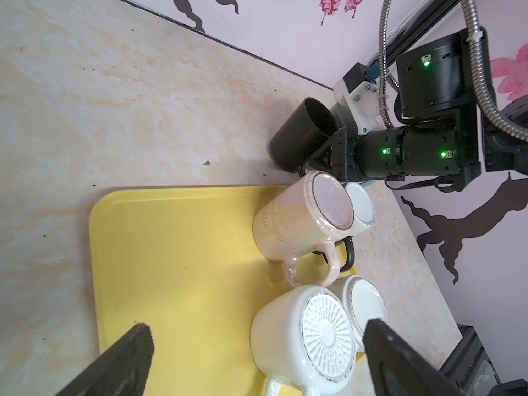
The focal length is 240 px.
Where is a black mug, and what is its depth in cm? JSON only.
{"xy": [300, 139], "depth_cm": 39.0}
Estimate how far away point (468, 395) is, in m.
0.474
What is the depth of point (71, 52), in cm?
30.9
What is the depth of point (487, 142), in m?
0.209
